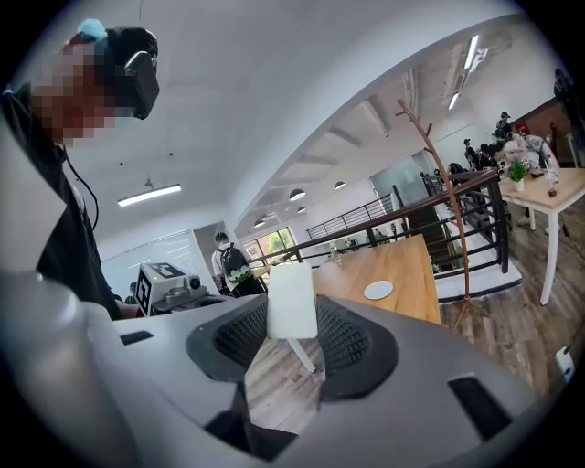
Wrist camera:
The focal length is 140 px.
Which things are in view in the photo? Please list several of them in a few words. Wooden tables, railing, potted plant, headset, ceiling lights
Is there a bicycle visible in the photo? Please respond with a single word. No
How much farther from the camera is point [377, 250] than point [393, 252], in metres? The gap is 0.19 m.
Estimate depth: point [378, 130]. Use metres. Roughly 4.05 m from the viewpoint.
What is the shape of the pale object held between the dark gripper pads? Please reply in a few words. Rectangular with rounded corners
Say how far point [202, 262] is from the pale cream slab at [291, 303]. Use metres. They're about 3.59 m apart.
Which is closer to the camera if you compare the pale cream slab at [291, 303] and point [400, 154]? The pale cream slab at [291, 303] sits closer.
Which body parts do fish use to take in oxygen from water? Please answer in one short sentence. Fish use their gills to take in oxygen from water.
